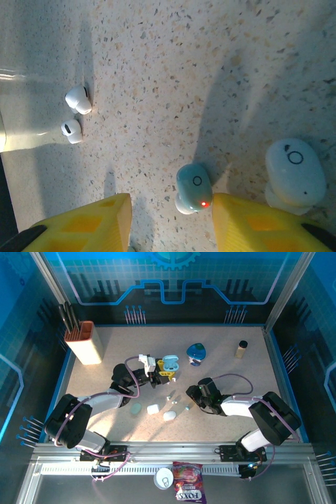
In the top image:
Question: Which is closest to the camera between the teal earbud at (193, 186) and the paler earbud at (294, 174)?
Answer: The paler earbud

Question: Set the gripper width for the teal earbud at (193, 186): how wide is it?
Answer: 1.6cm

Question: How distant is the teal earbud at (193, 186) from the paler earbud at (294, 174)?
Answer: 4.0cm

